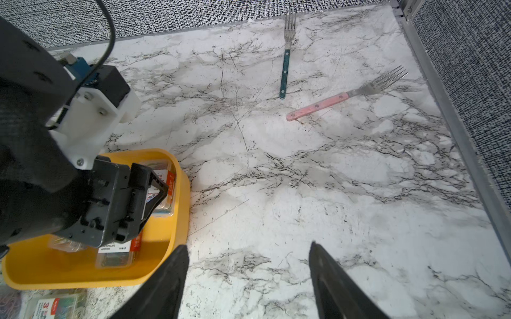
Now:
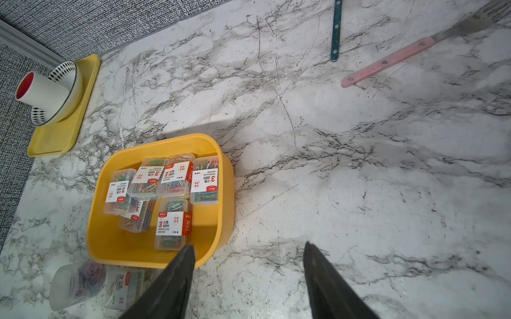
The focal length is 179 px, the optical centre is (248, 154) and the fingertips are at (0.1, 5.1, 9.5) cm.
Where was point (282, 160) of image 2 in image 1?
[236, 178]
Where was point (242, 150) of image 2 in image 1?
[199, 167]
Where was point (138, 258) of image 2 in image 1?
[73, 279]
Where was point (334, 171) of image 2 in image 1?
[278, 189]
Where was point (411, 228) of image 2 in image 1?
[330, 235]
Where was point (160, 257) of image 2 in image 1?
[102, 276]
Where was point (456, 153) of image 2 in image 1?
[359, 178]
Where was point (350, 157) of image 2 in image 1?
[290, 178]
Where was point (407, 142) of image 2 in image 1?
[329, 168]
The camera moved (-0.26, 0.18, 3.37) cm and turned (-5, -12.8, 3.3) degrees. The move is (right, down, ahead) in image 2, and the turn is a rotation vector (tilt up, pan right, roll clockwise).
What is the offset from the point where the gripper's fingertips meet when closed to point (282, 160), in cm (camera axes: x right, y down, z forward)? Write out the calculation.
In image 1: (236, 178)
Lens distortion: small
Without the rotation = (236, 178) rotated by (5, 12.8, -3.3) degrees = (277, 162)
Shift in x = 277 − 282 = -5 px, too small to triangulate
Estimated depth ≈ 27.6 cm
Right of the camera = (x − centre x) × depth ÷ focal length = (282 − 248) × 27.6 ÷ 179 = 5.2 cm
Down from the camera = (y − centre y) × depth ÷ focal length = (160 − 154) × 27.6 ÷ 179 = 0.9 cm
Offset = (right, down, depth) − fingertips = (5.2, 0.9, 27.6) − (0.1, 5.1, 9.5) = (5.1, -4.2, 18.1) cm
Would the fingertips close on that exact spot? no
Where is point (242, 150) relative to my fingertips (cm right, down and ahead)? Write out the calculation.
In image 1: (199, 167)
Lens distortion: small
Without the rotation = (199, 167) rotated by (5, 12.8, -3.3) degrees = (241, 153)
Shift in y = 153 − 150 = 3 px, too small to triangulate
Estimated depth ≈ 30.6 cm
Right of the camera ≈ -1.2 cm
Down from the camera ≈ -0.6 cm
Offset = (right, down, depth) − fingertips = (-1.2, -0.6, 30.6) − (0.1, 5.1, 9.5) = (-1.3, -5.7, 21.1) cm
Would the fingertips close on that exact spot? no
